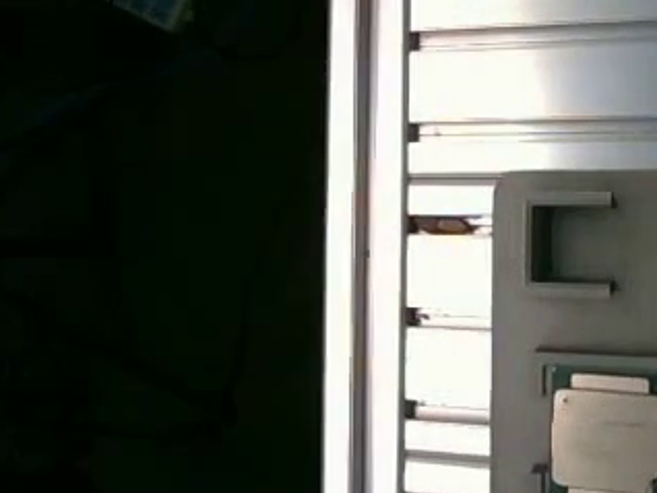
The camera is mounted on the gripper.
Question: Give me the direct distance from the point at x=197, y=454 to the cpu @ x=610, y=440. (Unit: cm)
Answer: Around 103.5 cm, point to point.

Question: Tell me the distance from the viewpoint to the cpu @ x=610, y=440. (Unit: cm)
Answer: About 30.7 cm from the camera.

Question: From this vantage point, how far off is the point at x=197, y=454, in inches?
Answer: The point at x=197, y=454 sits about 49.9 in away.

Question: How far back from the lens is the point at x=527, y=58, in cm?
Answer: Approximately 33.5 cm.

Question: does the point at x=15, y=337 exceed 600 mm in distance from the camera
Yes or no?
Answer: Yes.

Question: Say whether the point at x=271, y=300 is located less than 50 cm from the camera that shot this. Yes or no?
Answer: No.

